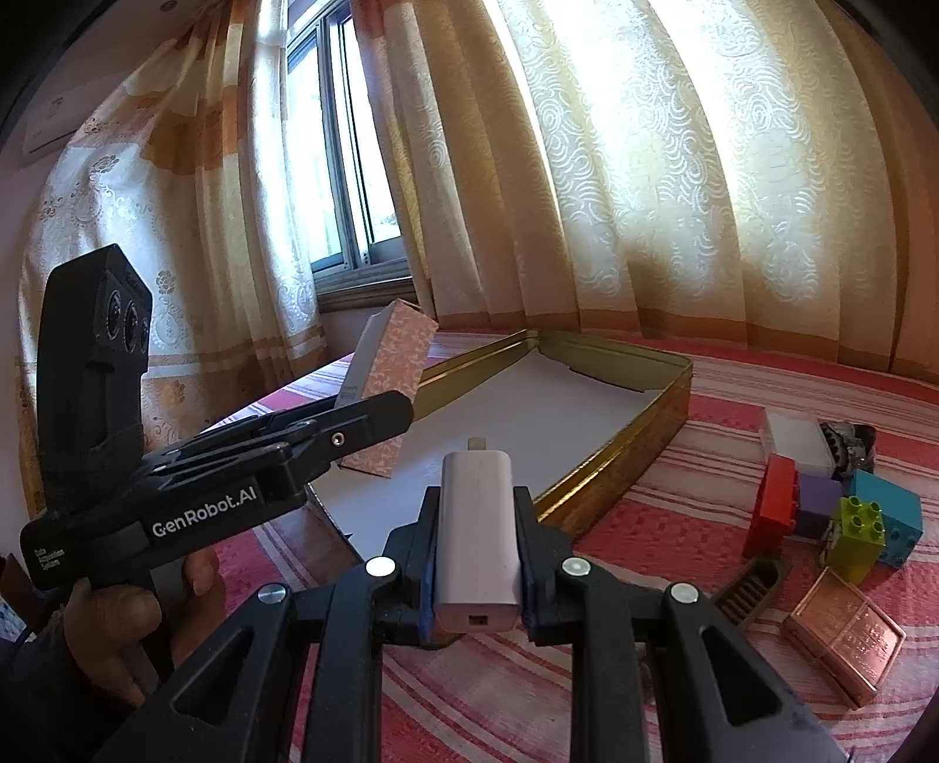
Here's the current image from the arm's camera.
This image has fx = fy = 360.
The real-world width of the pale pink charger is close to 20 mm.
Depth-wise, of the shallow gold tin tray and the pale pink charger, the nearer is the pale pink charger.
